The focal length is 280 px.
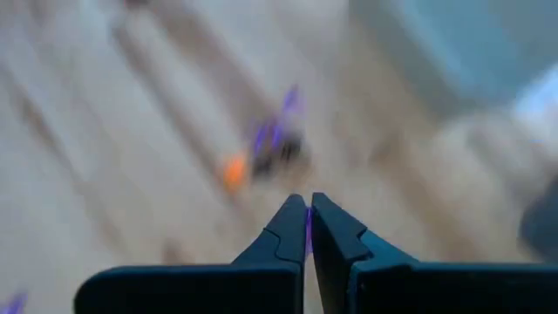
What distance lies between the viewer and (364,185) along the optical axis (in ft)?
0.88

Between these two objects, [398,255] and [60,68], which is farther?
[60,68]

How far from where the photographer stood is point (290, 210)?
0.290ft

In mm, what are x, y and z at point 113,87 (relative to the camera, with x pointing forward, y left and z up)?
(265, 160, 66)

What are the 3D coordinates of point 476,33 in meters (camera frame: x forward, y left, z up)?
(0.297, -0.204, 0.131)

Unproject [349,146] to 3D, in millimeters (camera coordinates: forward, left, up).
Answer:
(271, -63, 10)

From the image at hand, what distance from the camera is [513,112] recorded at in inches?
11.34

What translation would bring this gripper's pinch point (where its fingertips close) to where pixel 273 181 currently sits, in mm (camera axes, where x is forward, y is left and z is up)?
(152, 20, -4)

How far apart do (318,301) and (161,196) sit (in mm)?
167

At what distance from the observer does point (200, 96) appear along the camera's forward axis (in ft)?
0.88

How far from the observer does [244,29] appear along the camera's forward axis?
0.928 feet

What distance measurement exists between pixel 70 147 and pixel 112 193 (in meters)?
0.06

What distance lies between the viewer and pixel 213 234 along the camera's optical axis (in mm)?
251

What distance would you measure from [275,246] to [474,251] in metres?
0.28

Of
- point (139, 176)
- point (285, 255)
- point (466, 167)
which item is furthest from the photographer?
point (466, 167)

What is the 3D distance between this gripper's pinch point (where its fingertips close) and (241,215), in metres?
0.16

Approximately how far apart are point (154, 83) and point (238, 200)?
13.7 cm

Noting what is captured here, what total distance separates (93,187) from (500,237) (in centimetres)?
37.9

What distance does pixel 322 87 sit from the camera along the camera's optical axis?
0.915 feet

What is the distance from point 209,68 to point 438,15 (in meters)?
0.24

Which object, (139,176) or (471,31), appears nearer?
(139,176)

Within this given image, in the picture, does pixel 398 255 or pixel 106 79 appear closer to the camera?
pixel 398 255

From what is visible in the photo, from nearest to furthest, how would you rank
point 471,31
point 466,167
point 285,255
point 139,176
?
1. point 285,255
2. point 139,176
3. point 466,167
4. point 471,31

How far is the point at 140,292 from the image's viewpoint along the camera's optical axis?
3.5cm

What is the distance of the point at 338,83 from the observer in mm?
281

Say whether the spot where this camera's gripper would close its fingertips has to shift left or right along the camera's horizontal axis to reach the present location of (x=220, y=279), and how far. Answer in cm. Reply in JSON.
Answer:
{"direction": "left", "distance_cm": 1.8}

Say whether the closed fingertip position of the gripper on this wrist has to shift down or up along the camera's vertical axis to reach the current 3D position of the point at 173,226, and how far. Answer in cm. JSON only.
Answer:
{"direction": "down", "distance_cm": 4.2}
